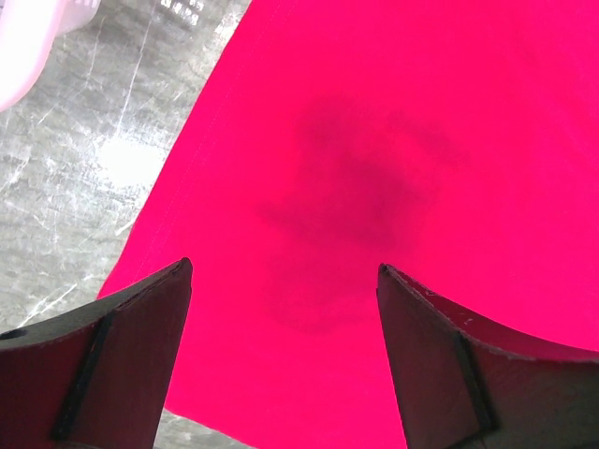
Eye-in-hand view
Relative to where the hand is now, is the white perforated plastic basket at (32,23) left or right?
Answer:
left
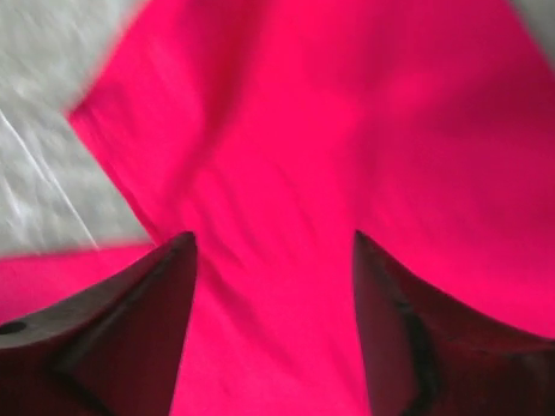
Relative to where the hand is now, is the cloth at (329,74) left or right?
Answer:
right
